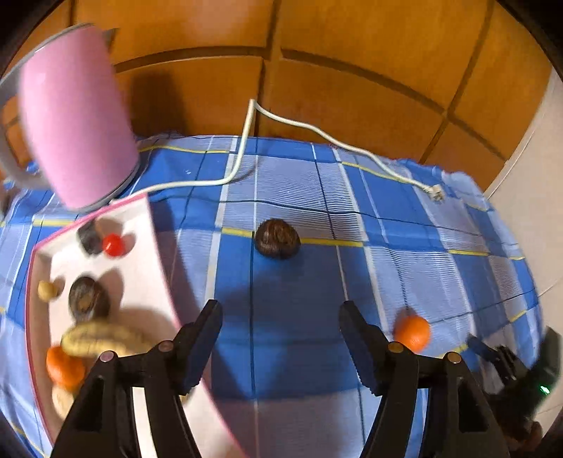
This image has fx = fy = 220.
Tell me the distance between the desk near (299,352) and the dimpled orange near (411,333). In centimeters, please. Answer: approx 10.8 centimeters
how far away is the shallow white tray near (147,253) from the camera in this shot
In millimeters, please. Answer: Somewhere near 188 millimeters.
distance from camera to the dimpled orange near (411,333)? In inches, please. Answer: 6.5 inches, roughly.
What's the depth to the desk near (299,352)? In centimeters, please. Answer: The depth is 16.8 centimeters.
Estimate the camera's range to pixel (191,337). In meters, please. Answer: 0.078 meters from the camera.
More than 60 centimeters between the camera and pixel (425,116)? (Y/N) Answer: N
